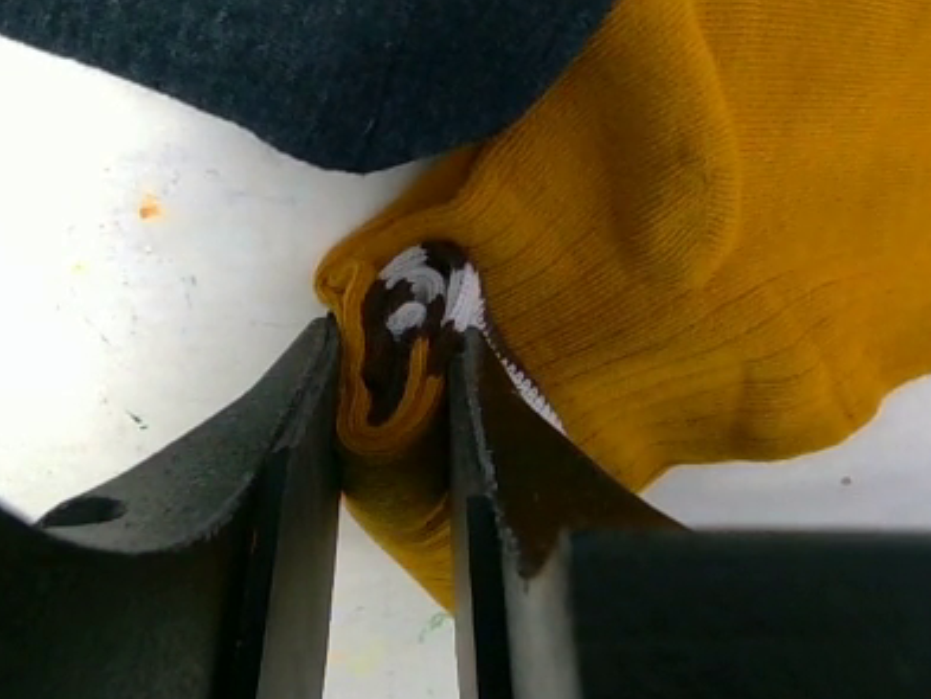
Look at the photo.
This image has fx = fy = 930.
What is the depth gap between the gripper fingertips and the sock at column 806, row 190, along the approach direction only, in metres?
That'd be 0.031 m.

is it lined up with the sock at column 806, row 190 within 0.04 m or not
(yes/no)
No.

